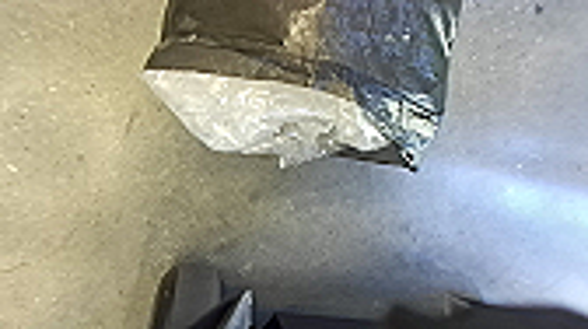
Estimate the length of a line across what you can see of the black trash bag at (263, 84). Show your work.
Real span ~ 24.9 cm
Edge pixels: (152, 84), (446, 84)
Span in the image = 446 - 152 = 294 px
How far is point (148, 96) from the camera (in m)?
0.402
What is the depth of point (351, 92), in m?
0.227
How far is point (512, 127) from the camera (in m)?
0.603
